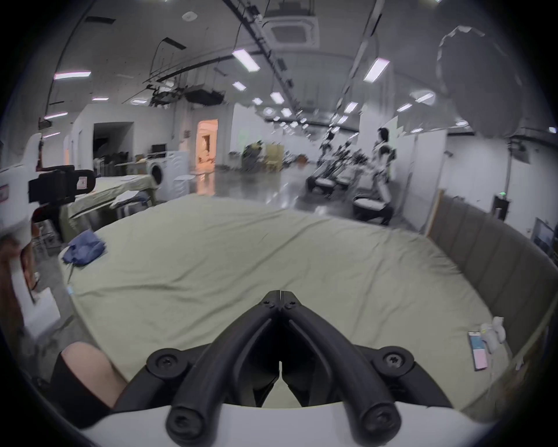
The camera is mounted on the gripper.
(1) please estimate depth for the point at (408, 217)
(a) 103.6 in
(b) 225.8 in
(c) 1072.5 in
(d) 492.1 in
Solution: a
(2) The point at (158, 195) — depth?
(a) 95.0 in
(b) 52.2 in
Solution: a
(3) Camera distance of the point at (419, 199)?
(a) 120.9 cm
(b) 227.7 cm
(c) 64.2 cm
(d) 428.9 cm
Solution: b
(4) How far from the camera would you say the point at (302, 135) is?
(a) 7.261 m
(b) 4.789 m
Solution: a
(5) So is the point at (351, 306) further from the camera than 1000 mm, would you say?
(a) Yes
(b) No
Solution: b
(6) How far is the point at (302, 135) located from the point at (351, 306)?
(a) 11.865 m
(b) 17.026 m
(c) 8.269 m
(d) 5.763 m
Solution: c
